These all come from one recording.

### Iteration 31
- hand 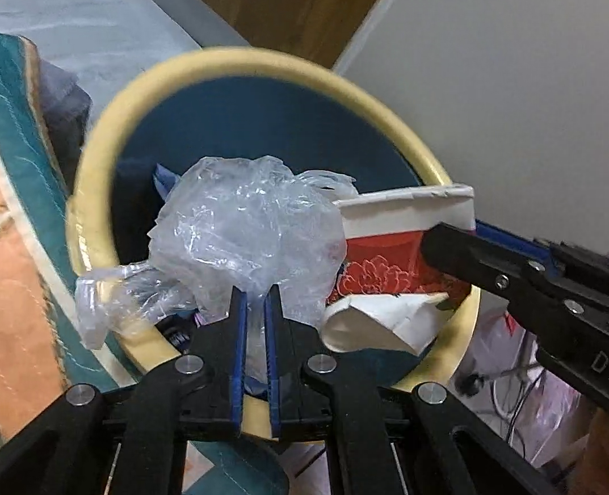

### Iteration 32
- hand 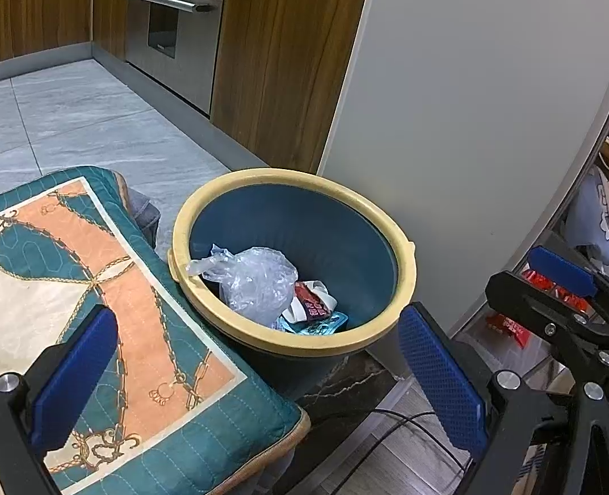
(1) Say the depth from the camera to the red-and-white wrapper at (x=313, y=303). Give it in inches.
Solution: 18.9 in.
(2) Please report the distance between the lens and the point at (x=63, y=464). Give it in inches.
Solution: 6.8 in.
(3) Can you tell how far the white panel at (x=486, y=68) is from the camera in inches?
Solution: 11.7 in.
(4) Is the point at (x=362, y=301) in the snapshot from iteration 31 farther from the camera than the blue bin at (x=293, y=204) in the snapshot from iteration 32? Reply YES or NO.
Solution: NO.
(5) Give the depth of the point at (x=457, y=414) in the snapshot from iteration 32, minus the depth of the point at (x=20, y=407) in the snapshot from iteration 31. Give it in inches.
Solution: -1.2 in.
